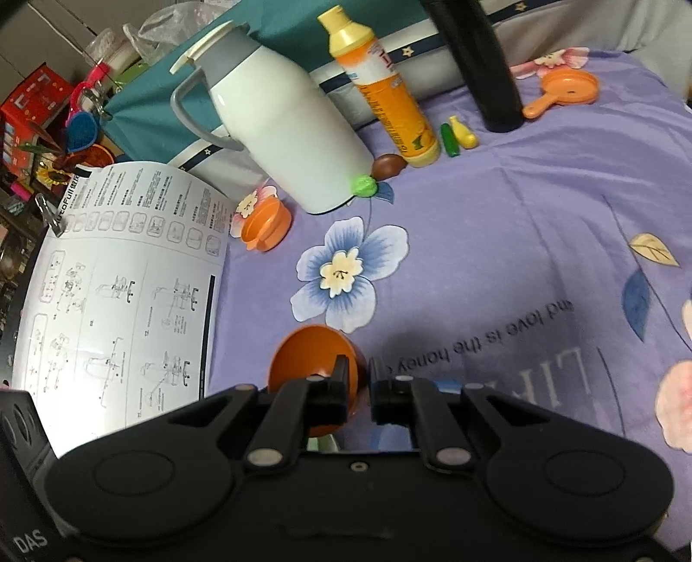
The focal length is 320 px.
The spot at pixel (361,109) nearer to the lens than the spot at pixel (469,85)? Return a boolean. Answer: False
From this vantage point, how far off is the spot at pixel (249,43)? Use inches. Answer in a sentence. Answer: The z-distance from the camera to the spot at pixel (249,43) is 12.1 inches.
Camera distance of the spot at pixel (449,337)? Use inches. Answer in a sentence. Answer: From where the picture was taken, the spot at pixel (449,337) is about 11.3 inches away.
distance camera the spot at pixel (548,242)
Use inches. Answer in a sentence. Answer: Looking through the camera, the spot at pixel (548,242) is about 10.7 inches away.
